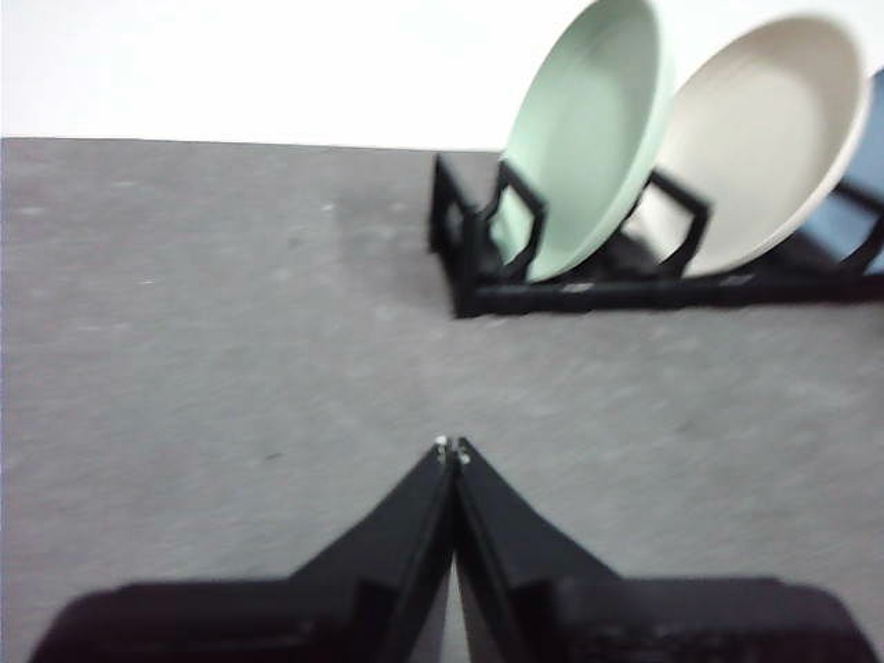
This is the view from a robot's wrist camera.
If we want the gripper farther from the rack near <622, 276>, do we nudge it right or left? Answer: Left
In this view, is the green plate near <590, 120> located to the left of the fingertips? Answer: Nope
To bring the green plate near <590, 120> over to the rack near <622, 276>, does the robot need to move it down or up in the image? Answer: Down
